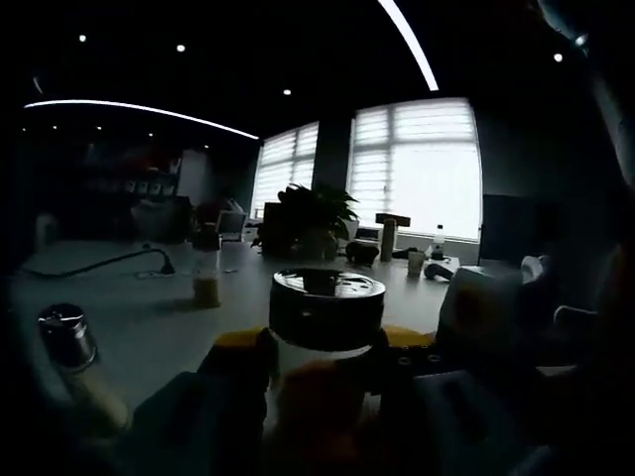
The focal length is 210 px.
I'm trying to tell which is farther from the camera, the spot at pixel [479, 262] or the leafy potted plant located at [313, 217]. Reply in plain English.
I'd go with the spot at pixel [479, 262].

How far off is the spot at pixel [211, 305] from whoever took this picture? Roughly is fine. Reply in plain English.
Maybe 293 mm.

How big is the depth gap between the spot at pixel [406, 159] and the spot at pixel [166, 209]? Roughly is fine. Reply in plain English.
1396 mm farther.

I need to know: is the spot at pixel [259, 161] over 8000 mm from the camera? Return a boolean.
false

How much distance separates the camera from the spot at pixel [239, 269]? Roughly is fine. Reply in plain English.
That's 582 mm.

